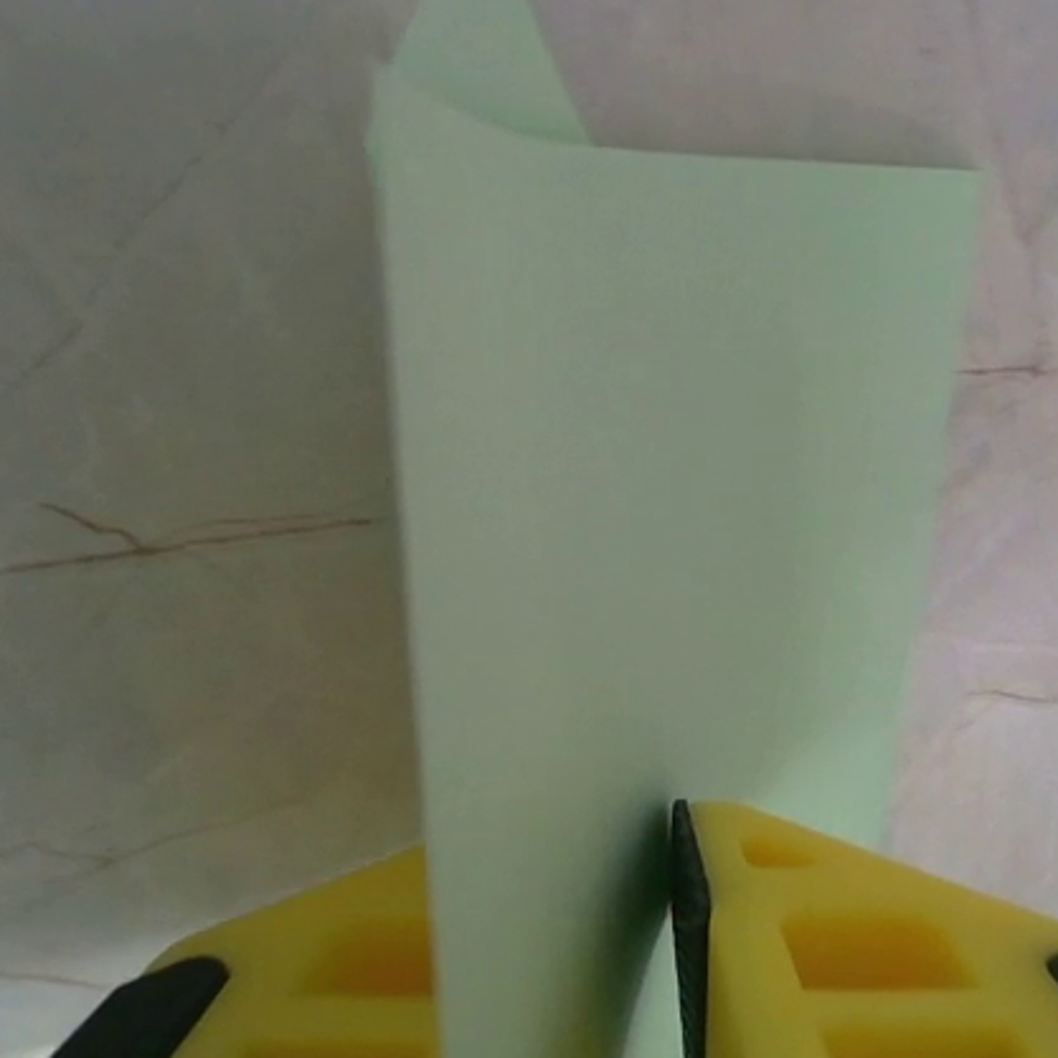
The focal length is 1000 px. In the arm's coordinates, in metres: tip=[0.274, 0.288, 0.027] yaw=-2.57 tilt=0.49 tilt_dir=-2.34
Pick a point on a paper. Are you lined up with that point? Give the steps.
Paper: at (671, 364)
Where the gripper would land: (579, 781)
Error right in the image ≈ 0.011 m
Error up in the image ≈ 0.043 m
Image right, in the arm's axes = (cos(yaw), sin(yaw)) = (cos(-2.57), sin(-2.57)) = (-0.841, -0.541)
Image up, in the arm's axes = (-sin(yaw), cos(yaw)) = (0.541, -0.841)
Move = error right * image right + error up * image up = 0.011 * (-0.841, -0.541) + 0.043 * (0.541, -0.841) = (0.014, -0.042) m
Target = tip + move = (0.274, 0.288) + (0.014, -0.042) = (0.288, 0.246) m
Length of the move = sqrt(0.014^2 + (-0.042)^2) = 0.044 m
Lined up (within 0.02 m)? 0.044 >= 0.02, so no
